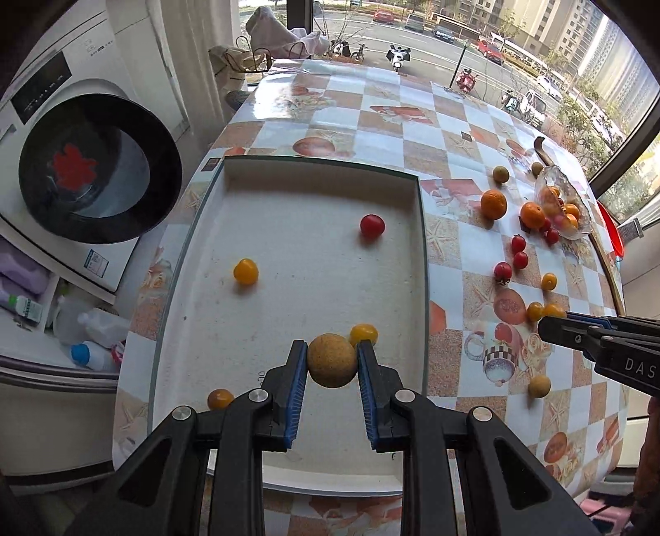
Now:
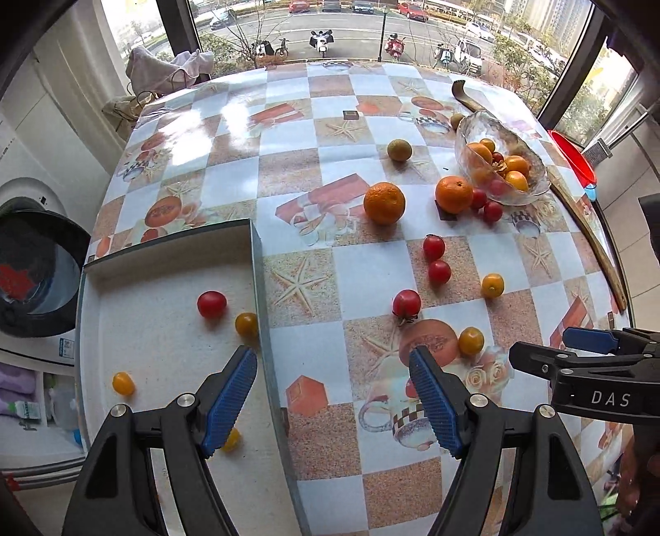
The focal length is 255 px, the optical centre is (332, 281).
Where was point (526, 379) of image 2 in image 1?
[561, 355]
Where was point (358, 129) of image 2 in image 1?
[472, 149]
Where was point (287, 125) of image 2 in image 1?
[421, 126]
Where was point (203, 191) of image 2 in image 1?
[355, 146]
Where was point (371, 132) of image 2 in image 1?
[480, 154]
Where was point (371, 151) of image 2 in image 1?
[481, 168]
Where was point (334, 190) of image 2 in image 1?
[458, 184]
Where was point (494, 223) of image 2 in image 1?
[552, 244]
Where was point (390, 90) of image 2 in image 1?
[491, 127]
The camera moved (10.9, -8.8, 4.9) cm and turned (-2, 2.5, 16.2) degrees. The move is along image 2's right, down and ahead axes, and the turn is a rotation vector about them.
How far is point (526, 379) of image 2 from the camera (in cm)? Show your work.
Match in image 1: (561, 355)
Lens distortion: too large to triangulate
Estimated depth ≈ 17.8 cm
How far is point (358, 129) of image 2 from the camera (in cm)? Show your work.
Match in image 1: (472, 149)
Lens distortion: too large to triangulate
Estimated depth ≈ 27.5 cm
